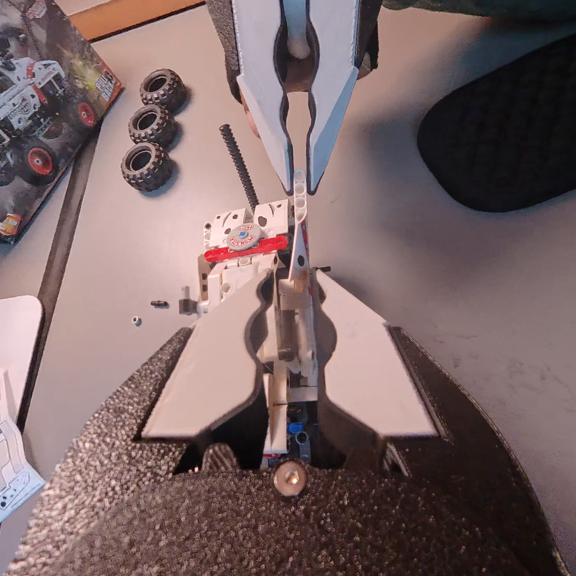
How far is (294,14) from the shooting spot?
16.8 cm

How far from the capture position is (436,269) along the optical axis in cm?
22.1

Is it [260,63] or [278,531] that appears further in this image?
[260,63]

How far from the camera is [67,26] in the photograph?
349mm

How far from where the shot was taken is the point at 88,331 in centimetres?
29.2

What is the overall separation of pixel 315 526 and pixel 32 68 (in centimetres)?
49.6

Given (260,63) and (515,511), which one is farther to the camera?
(260,63)

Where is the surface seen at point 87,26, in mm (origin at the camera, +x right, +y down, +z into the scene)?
(-309, -403, 467)

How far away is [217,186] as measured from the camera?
1.027 feet

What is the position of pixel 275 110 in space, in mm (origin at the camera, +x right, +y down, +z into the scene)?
(-6, -95, 156)

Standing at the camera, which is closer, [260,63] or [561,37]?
[260,63]

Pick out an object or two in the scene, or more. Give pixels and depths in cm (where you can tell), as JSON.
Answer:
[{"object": "ribbed black hose", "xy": [239, 162], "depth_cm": 19.5}, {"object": "long white holed beam", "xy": [299, 201], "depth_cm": 16.0}, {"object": "white truck model", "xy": [239, 280]}]

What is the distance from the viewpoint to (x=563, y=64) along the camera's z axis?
22.9cm

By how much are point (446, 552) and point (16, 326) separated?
1.396 ft

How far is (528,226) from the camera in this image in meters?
0.213

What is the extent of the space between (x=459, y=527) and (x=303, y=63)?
251mm

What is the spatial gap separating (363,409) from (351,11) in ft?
0.604

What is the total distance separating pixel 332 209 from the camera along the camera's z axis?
0.869 ft
